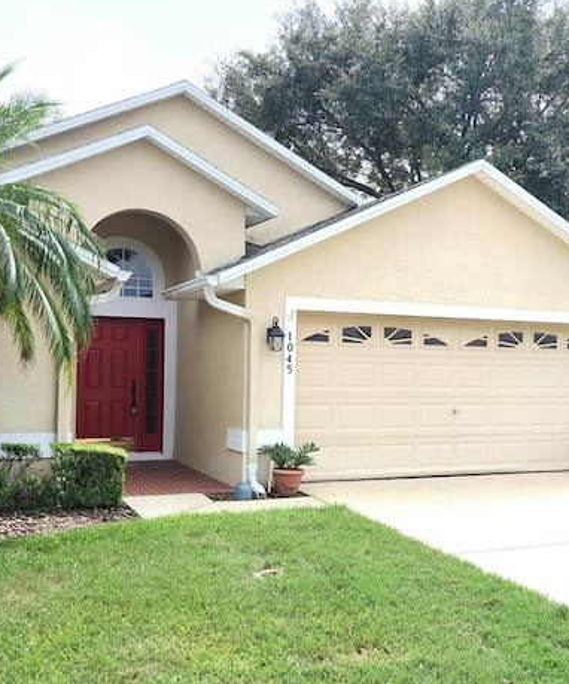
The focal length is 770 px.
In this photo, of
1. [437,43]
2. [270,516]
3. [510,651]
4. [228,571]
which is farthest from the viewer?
[437,43]

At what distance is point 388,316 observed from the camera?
11.8m

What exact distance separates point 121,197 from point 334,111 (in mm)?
13364

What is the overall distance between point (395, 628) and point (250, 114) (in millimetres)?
21326

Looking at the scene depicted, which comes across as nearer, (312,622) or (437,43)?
(312,622)

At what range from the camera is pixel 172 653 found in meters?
4.71

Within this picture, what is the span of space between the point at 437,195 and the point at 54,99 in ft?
19.0

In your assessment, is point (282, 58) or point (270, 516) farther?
point (282, 58)

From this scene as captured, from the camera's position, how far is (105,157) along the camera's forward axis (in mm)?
11753

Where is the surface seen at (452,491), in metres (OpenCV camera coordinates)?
(2.42, 2.15, 10.86)

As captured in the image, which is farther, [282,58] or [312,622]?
[282,58]

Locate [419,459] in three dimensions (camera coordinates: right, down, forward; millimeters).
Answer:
(2143, 1871, 12025)

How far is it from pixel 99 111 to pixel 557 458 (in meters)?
9.91

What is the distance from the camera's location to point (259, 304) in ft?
36.1

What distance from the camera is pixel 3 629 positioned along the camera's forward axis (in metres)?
5.12

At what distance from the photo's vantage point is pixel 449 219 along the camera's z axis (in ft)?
39.5

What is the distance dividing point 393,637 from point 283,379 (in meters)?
6.35

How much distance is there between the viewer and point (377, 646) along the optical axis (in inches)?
189

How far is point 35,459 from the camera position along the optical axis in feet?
30.6

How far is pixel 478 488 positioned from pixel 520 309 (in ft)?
10.3

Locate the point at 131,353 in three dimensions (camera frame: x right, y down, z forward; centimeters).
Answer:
(-263, 22, 1378)

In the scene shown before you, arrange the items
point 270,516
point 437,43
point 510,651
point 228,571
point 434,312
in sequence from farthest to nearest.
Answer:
point 437,43 > point 434,312 > point 270,516 > point 228,571 > point 510,651

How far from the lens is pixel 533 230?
12598 mm
